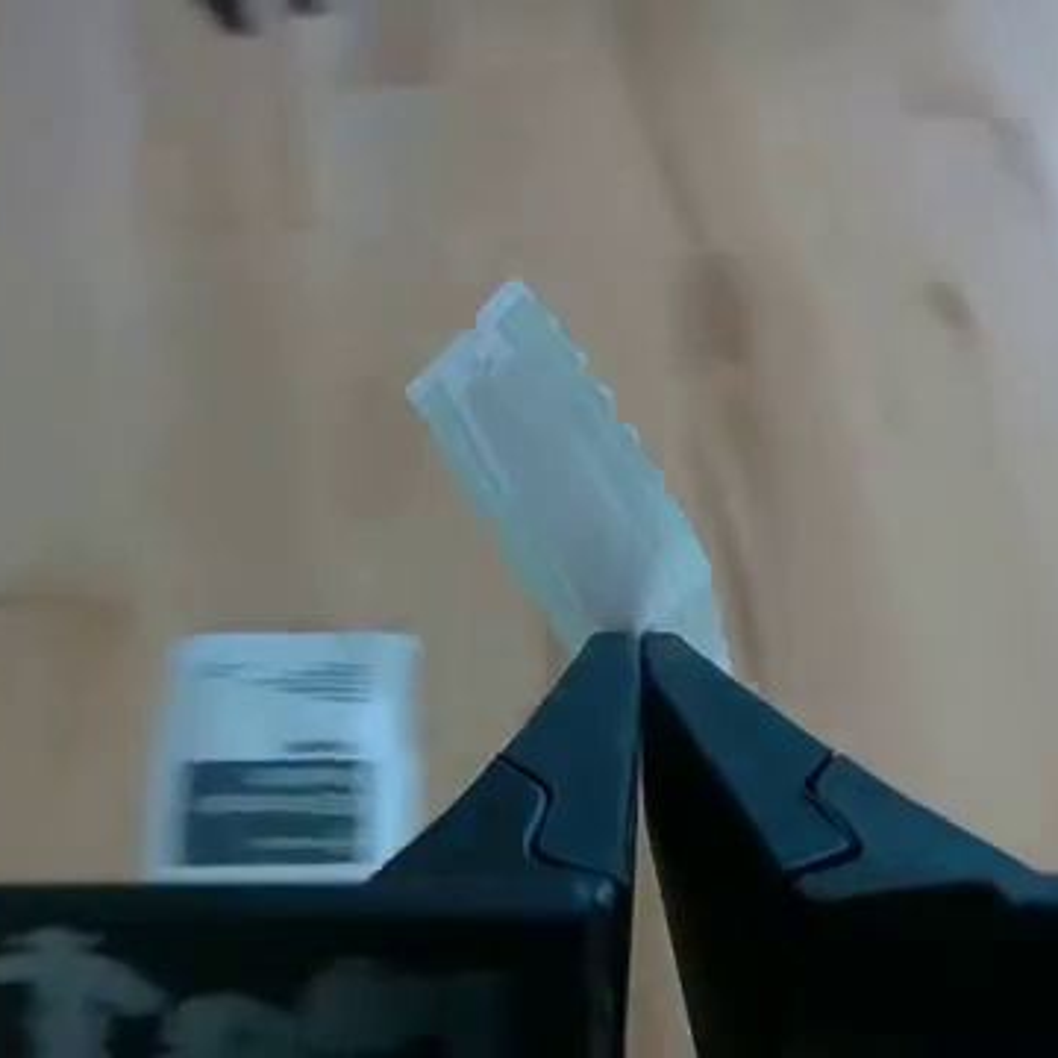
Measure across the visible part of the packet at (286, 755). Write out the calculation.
Real size ≈ 5.3 cm
Endpoints: (157, 755), (418, 755)
Size in the image = 418 - 157 = 261 px
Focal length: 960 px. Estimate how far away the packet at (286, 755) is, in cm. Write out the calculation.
Distance from the camera = focal length × real size / size in the image = 960 × 5.3 / 261 = 19.5 cm
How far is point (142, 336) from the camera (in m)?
0.23
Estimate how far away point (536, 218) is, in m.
0.26
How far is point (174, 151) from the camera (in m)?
0.25
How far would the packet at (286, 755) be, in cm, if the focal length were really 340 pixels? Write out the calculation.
Distance from the camera = focal length × real size / size in the image = 340 × 5.3 / 261 = 6.9 cm
